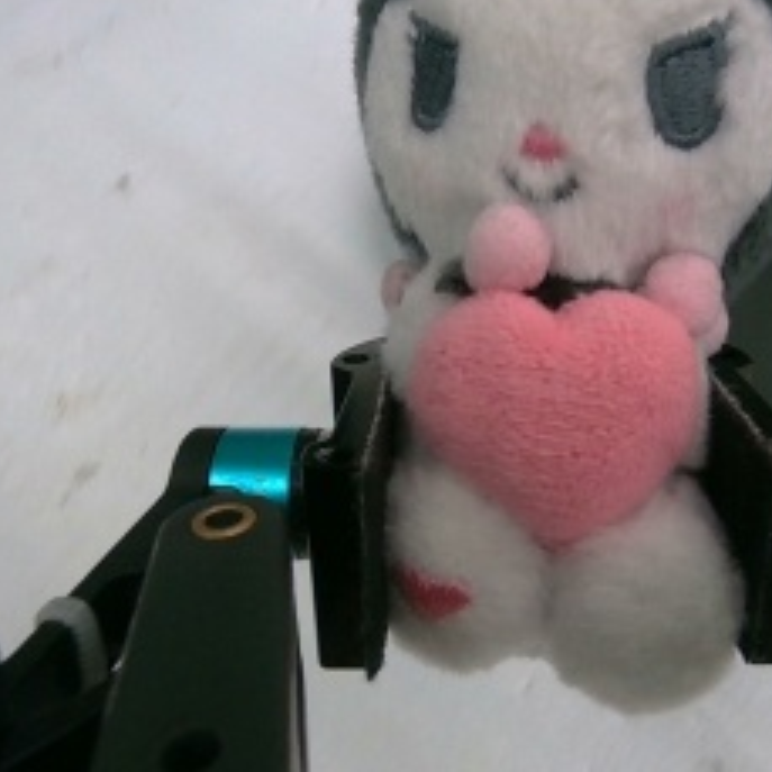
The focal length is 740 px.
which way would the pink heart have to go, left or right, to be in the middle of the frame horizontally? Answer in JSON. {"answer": "left"}
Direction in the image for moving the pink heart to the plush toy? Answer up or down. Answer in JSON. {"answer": "up"}
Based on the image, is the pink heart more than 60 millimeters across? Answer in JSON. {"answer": false}
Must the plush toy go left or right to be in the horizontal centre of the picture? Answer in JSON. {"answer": "left"}
